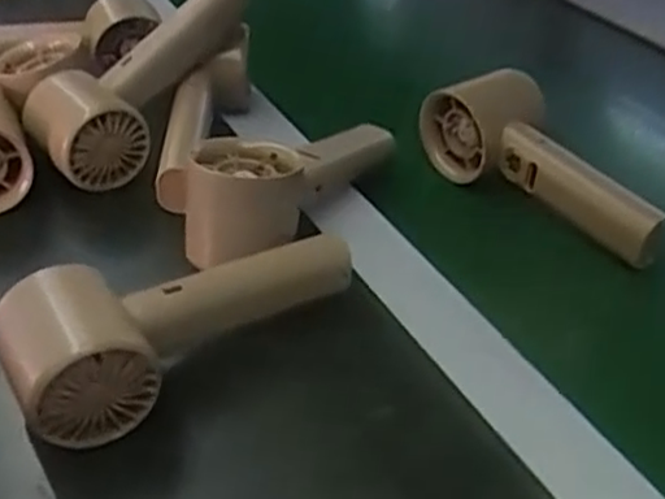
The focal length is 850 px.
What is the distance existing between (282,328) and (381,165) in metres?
0.16

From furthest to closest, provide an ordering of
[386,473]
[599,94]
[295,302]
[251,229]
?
[599,94]
[251,229]
[295,302]
[386,473]

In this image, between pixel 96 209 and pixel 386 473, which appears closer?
pixel 386 473

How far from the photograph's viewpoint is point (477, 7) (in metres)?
0.87

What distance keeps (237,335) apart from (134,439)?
6.4cm

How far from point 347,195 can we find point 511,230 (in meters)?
0.10

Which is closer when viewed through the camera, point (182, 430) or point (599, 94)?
point (182, 430)

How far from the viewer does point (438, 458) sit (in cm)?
33.7

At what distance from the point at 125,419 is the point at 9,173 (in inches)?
8.10

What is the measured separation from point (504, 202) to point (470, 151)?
0.04 metres

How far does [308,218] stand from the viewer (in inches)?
18.53

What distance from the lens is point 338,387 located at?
1.218 ft

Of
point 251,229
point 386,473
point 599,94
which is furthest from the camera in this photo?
point 599,94

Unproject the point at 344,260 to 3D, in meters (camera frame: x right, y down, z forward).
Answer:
(0.006, 0.005, 0.411)

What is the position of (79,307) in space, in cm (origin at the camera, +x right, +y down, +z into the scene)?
(-10.5, 2.4, 35.4)

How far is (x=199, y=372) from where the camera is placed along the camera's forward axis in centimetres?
37.9

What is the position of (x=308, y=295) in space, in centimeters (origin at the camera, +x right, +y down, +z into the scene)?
(-1.2, 2.2, 40.7)

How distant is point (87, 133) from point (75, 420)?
0.19 m

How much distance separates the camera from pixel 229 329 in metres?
0.39

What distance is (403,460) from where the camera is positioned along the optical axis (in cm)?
34.1

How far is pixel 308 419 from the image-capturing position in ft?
1.19

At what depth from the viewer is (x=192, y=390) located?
374mm

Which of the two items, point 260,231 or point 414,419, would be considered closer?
point 414,419
